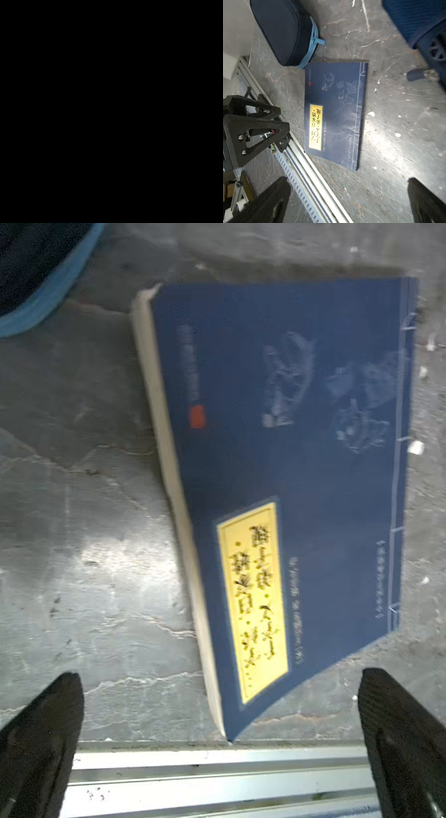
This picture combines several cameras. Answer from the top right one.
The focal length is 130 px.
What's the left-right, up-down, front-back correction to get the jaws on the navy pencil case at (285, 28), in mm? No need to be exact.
left: 135, then up: 115, then forward: 235
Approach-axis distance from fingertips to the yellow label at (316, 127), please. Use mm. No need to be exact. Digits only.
159
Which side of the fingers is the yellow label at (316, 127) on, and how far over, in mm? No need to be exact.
left: 74
